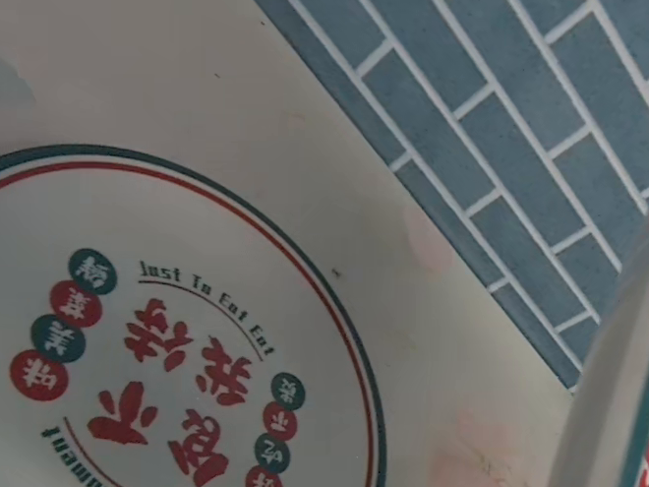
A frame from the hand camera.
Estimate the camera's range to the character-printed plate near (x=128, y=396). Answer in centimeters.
about 28.3 centimeters
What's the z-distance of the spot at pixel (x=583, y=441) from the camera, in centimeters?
about 6.4 centimeters
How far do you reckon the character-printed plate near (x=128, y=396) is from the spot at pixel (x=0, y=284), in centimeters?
about 5.6 centimeters
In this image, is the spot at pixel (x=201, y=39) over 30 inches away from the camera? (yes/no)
no
